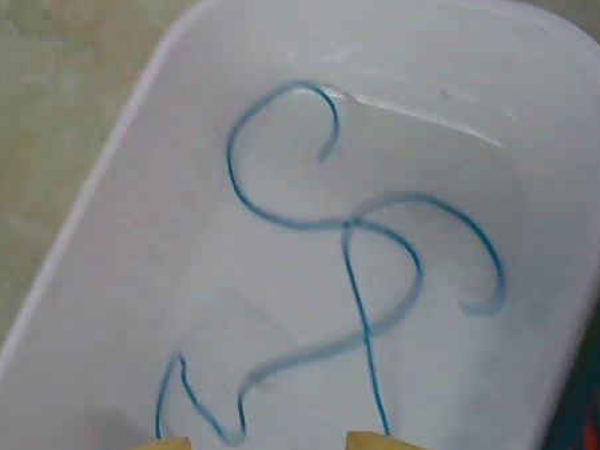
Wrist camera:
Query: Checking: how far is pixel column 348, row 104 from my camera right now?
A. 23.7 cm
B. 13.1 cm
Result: A
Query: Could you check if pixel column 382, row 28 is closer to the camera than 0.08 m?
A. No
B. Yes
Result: A
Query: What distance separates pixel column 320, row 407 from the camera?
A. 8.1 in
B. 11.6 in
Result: A
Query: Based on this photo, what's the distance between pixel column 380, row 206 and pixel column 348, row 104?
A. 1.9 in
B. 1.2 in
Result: A
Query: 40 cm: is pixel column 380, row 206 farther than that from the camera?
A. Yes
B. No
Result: B
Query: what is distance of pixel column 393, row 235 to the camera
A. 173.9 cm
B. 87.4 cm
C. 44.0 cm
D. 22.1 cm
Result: D
